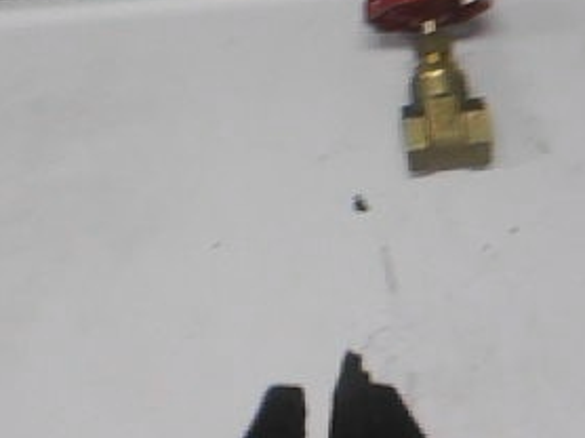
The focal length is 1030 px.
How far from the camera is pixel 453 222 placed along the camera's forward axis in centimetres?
40.6

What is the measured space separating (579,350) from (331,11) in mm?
176

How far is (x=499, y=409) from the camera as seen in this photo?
1.241 ft

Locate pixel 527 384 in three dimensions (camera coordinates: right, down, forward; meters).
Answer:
(0.087, 0.061, 0.381)

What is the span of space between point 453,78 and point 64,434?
0.659 feet

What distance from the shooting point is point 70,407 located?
397 mm

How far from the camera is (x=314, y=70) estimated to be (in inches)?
17.13

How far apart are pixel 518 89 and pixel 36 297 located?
21.2 cm

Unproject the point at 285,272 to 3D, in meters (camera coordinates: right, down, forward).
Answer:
(-0.003, 0.021, 0.406)

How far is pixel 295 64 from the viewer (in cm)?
43.7

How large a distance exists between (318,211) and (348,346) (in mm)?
57

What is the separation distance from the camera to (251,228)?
16.32 inches

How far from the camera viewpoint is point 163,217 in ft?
1.38

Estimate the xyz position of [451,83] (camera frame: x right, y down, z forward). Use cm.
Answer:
(6.2, -5.3, 39.7)

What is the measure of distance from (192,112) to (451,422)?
0.17 metres

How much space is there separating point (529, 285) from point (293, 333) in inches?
3.65

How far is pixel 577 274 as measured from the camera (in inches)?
15.47

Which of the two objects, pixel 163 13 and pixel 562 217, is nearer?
pixel 562 217

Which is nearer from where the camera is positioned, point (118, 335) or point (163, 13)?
point (118, 335)

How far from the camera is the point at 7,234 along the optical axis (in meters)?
0.42
